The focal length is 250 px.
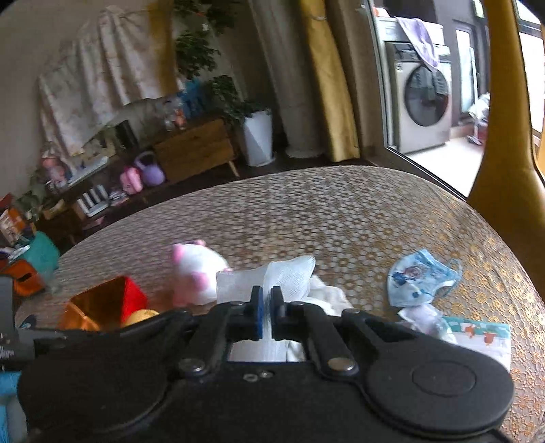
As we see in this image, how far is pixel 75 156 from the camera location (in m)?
1.551

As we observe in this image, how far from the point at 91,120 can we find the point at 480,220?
218.8 centimetres

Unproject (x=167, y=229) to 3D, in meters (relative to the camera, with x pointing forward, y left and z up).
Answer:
(0.602, 0.253, 0.008)

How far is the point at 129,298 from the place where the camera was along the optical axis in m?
0.376

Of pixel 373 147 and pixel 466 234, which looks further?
pixel 373 147

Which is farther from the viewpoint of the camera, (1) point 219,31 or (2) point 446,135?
(2) point 446,135

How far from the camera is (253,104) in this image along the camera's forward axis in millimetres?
1569

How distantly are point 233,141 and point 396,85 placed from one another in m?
1.180

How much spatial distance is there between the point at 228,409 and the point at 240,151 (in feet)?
6.091

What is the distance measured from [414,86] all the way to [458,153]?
0.657m

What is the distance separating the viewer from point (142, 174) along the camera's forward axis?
1638 millimetres

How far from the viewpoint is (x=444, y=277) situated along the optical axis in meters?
0.289

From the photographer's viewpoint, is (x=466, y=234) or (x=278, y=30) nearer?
(x=466, y=234)

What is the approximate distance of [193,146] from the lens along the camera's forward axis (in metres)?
1.585

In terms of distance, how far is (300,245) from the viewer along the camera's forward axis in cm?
44.5

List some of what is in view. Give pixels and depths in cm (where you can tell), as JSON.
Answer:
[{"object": "red box", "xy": [106, 303], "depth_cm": 43.3}, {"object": "duck", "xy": [141, 316]}, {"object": "white cloth", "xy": [273, 278], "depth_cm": 17.7}, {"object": "printed packet", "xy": [480, 337]}, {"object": "plush", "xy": [196, 273], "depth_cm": 33.6}]

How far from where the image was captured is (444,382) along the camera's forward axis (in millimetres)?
41

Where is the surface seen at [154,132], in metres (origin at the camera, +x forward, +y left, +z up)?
(1.732, 0.885, 0.778)
